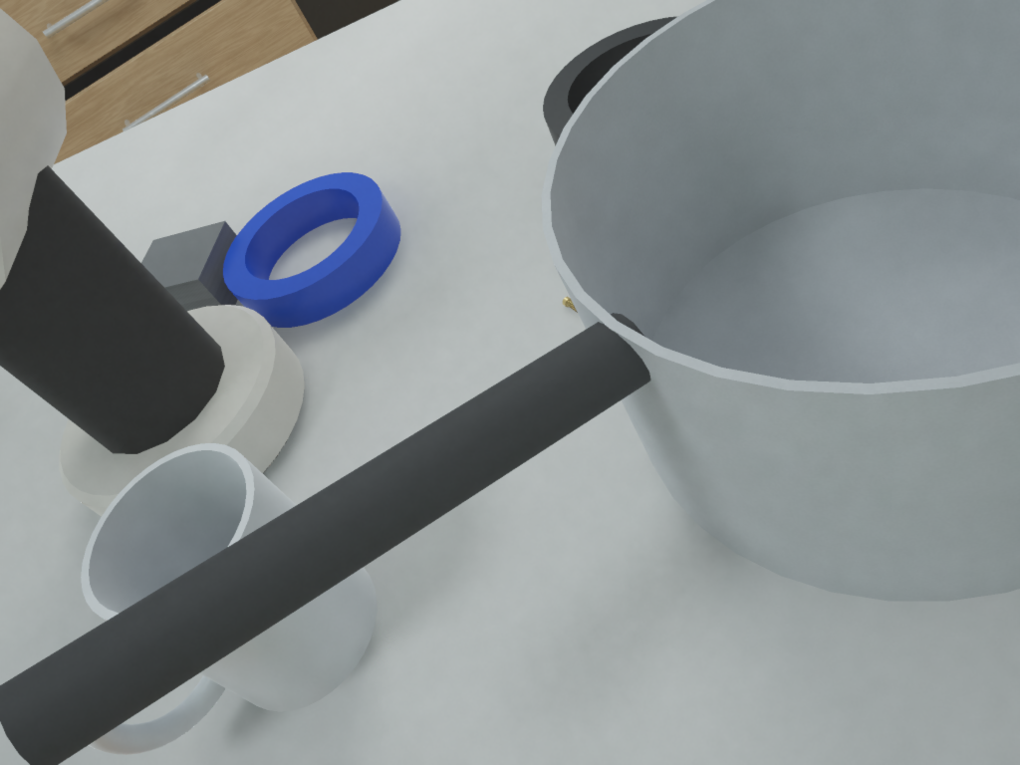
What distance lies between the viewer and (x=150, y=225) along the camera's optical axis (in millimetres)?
617

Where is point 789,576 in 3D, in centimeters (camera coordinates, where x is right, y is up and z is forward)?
(9.4, -6.5, 27.9)

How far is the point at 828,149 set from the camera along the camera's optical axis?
356mm

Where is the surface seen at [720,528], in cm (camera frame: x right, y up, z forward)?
(7.2, -5.0, 28.5)

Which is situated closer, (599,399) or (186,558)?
(599,399)

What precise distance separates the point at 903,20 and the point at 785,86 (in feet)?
0.152

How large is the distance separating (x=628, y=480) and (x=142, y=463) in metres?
0.227

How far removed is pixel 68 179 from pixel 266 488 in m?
0.581

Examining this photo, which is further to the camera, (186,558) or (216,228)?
(216,228)

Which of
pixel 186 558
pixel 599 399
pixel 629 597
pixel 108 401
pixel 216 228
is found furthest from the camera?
pixel 216 228

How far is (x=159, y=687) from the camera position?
0.606 feet

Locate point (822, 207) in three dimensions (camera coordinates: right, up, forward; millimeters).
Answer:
(141, 79, 375)

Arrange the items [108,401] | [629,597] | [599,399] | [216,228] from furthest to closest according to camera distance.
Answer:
1. [216,228]
2. [108,401]
3. [629,597]
4. [599,399]

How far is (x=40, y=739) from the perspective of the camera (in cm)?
17.5

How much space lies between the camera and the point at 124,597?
0.292m

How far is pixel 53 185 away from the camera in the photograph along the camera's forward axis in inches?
13.16

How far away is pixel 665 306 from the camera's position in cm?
36.9

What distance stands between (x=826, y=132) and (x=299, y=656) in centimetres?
29.6

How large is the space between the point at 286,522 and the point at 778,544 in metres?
0.154

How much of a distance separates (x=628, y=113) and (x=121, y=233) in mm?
463

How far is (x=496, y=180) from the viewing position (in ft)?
1.606

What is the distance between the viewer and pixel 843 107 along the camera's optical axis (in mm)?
340
